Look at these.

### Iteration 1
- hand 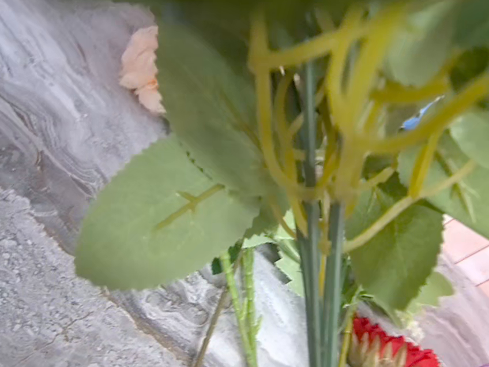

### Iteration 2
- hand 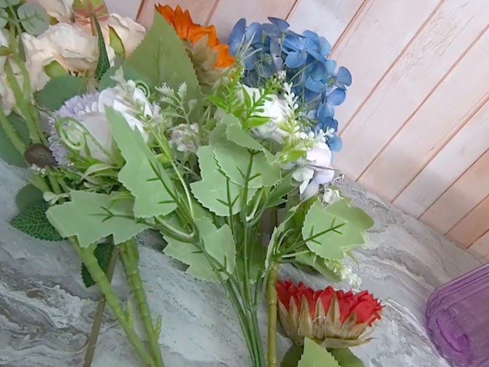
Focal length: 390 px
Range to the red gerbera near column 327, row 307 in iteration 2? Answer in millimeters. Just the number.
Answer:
269
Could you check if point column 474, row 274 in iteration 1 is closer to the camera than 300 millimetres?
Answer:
no
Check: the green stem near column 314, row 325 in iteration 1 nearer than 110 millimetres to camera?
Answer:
yes
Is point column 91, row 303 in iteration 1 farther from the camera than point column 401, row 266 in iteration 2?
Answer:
no
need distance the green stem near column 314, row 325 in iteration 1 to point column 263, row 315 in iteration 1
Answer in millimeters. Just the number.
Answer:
245
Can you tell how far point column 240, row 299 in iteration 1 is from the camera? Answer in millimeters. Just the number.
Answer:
304
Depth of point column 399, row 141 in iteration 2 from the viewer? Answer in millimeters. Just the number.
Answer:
550
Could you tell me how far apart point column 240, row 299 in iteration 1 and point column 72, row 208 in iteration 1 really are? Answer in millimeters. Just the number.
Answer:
129
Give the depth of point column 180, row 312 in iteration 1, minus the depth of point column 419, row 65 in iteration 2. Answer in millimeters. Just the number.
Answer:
-212
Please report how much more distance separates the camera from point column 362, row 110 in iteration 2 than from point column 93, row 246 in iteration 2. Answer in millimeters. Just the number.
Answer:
269
